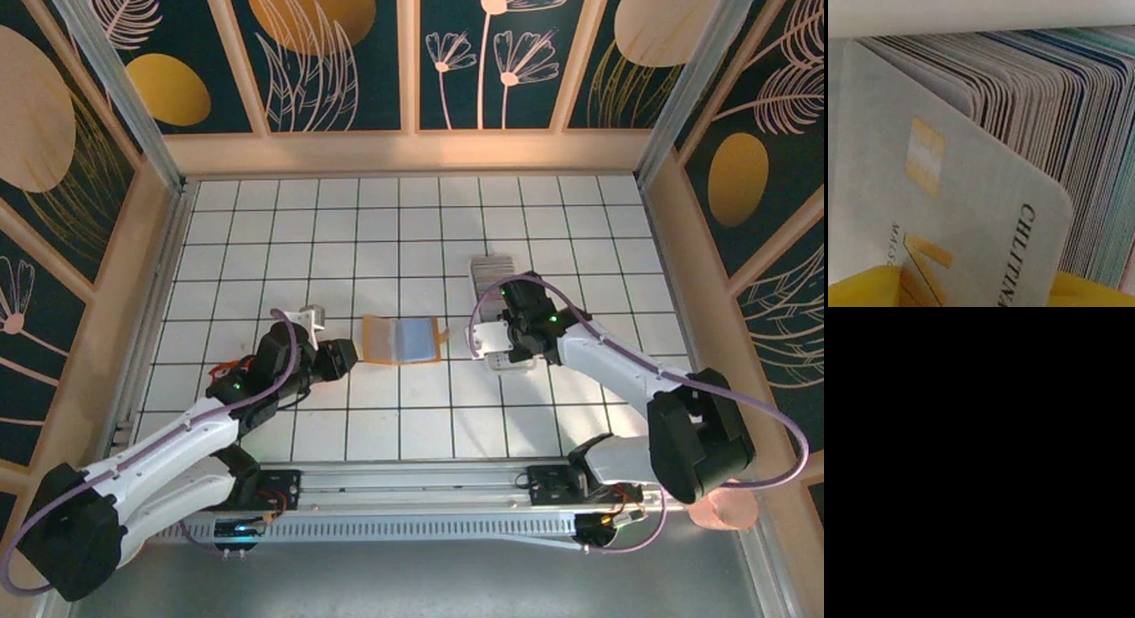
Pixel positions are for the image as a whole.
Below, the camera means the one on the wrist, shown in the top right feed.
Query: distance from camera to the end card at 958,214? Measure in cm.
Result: 7.3 cm
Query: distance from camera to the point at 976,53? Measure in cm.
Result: 8.3 cm
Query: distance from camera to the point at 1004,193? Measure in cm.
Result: 6.5 cm
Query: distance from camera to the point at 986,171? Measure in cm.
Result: 6.7 cm
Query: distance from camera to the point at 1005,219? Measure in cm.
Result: 6.6 cm
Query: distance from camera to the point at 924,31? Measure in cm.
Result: 8.6 cm
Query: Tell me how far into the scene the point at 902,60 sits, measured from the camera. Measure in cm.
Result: 7.6 cm
